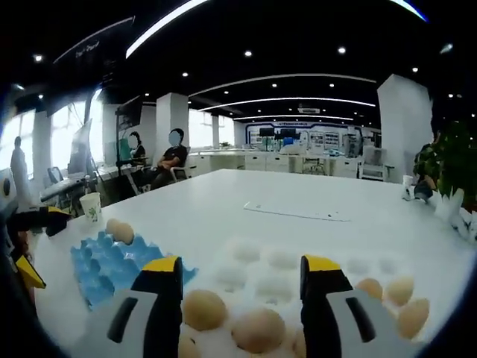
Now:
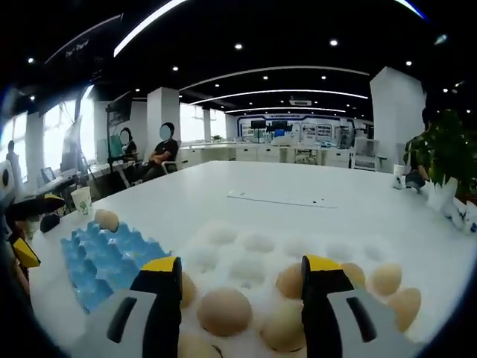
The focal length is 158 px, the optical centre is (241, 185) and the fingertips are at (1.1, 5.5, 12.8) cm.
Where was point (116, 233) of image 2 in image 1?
[131, 246]
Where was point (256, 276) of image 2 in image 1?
[283, 292]
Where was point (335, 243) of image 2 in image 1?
[351, 258]
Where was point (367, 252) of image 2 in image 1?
[382, 266]
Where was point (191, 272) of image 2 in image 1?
[216, 289]
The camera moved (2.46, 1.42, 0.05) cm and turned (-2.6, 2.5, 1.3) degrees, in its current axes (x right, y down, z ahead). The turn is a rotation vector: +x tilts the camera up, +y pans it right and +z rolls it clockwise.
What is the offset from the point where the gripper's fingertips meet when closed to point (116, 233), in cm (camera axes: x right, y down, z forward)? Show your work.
Same point in image 1: (131, 246)
Lens distortion: too large to triangulate
Estimated depth ~ 20.4 cm
Right of the camera ~ -22.0 cm
Down from the camera ~ 8.6 cm
Offset = (right, down, depth) - fingertips = (-22.0, 8.6, 20.4) - (1.1, 5.5, 12.8) = (-23.1, 3.1, 7.6) cm
Is that point where the fingertips would close? no
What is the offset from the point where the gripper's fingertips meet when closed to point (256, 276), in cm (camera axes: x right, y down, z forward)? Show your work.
Same point in image 1: (283, 292)
Lens distortion: too large to triangulate
Estimated depth ~ 13.9 cm
Right of the camera ~ 1.5 cm
Down from the camera ~ 9.1 cm
Offset = (right, down, depth) - fingertips = (1.5, 9.1, 13.9) - (1.1, 5.5, 12.8) = (0.4, 3.6, 1.1) cm
Is that point where the fingertips would close? no
